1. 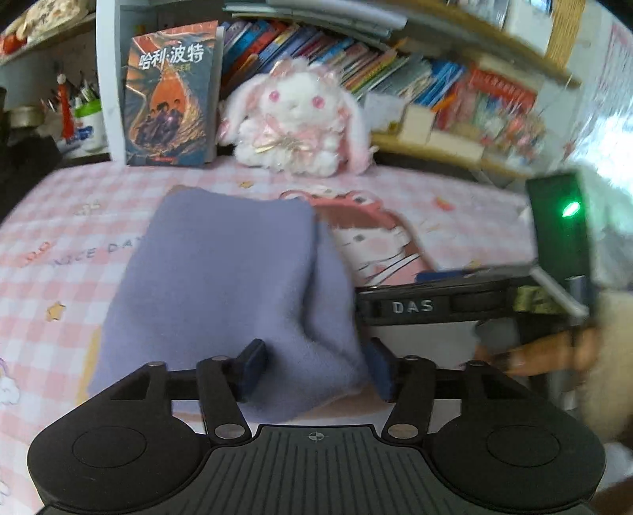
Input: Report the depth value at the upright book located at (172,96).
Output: 34.1 centimeters
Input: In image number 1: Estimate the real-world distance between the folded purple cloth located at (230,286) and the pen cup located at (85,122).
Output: 53.6 centimeters
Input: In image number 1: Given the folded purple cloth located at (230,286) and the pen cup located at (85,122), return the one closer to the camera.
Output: The folded purple cloth
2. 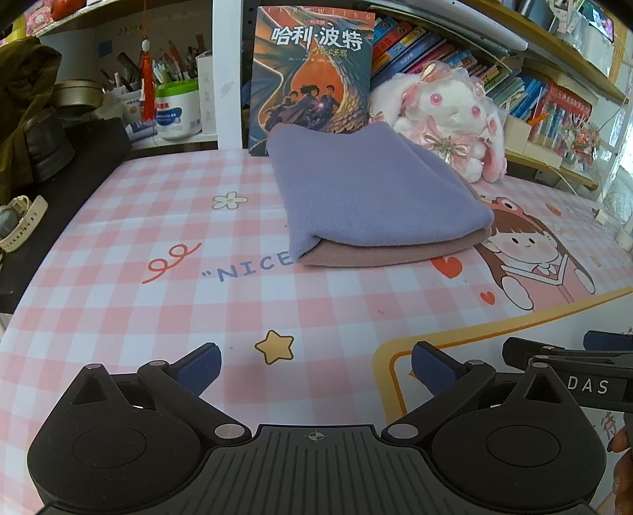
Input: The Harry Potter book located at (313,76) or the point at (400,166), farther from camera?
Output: The Harry Potter book located at (313,76)
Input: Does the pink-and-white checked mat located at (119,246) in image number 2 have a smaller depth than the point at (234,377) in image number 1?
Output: No
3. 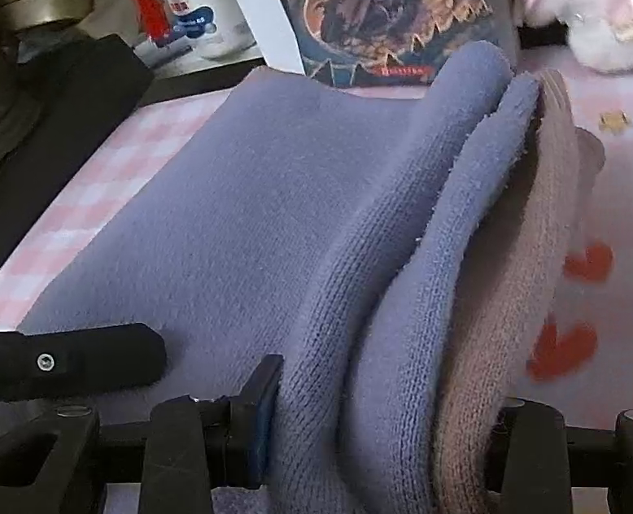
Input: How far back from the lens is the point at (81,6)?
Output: 60.1 centimeters
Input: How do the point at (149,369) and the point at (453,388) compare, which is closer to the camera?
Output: The point at (453,388)
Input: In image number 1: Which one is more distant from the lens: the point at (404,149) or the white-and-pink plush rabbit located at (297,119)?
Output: The point at (404,149)
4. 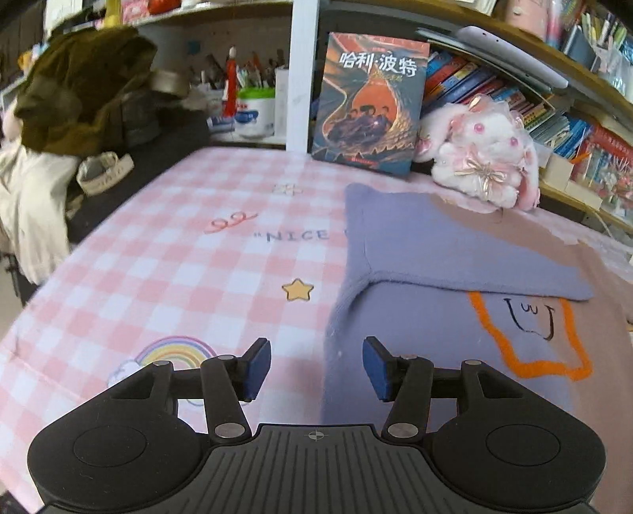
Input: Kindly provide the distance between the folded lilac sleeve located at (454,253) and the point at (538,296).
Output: 10.7 centimeters
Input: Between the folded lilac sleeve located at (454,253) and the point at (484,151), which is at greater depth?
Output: The point at (484,151)
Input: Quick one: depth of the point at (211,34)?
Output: 56.7 centimeters
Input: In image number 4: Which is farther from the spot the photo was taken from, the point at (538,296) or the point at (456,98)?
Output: The point at (456,98)
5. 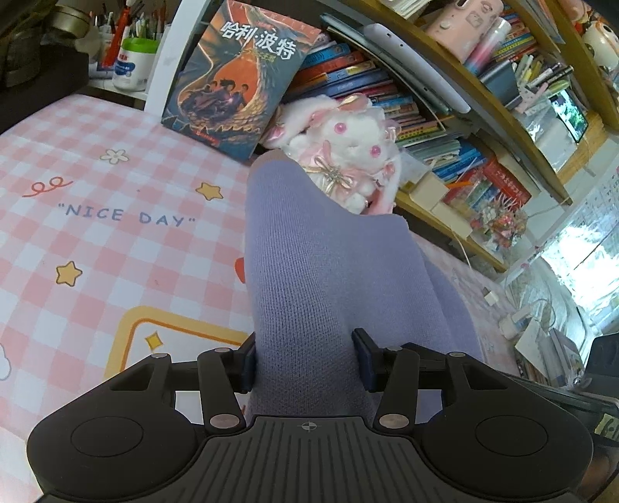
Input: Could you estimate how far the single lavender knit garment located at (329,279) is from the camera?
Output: 14.3 centimeters
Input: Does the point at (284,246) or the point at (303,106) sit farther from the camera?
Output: The point at (303,106)
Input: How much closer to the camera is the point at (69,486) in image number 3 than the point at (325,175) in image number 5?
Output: 33.9 centimeters
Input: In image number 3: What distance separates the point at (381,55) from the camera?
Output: 40.3 centimeters
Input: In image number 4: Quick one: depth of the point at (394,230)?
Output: 29.3 centimeters
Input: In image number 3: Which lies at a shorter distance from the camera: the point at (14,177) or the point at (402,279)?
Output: The point at (402,279)
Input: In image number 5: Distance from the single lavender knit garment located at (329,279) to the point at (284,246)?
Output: 2.8 centimeters
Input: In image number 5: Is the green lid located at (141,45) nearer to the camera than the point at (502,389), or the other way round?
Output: The point at (502,389)
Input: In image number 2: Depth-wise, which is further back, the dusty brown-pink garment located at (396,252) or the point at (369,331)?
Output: The dusty brown-pink garment located at (396,252)
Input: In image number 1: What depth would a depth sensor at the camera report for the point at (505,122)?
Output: 47.2 centimeters
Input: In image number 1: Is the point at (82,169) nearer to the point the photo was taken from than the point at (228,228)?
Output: No
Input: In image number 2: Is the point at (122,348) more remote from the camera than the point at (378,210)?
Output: No
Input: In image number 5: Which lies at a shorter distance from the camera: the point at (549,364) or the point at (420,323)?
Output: The point at (420,323)
